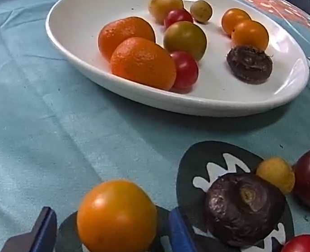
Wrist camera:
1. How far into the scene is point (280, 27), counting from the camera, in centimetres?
~29.1 centimetres
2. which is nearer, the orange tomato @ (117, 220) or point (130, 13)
The orange tomato @ (117, 220)
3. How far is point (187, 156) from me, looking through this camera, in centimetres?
~17.8 centimetres
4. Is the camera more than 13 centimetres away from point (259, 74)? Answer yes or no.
Yes
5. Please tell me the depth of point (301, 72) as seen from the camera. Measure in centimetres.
~22.8 centimetres
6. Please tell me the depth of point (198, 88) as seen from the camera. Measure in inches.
~8.8 inches
